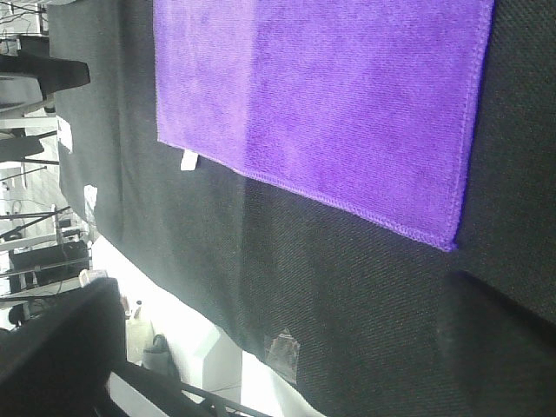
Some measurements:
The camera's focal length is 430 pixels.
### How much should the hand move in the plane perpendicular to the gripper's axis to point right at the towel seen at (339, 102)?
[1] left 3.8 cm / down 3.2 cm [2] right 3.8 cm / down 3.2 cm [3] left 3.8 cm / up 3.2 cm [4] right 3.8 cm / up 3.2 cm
4

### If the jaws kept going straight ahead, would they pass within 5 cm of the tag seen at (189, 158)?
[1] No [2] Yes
1

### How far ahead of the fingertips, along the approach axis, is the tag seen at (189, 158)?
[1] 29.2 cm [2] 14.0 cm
1

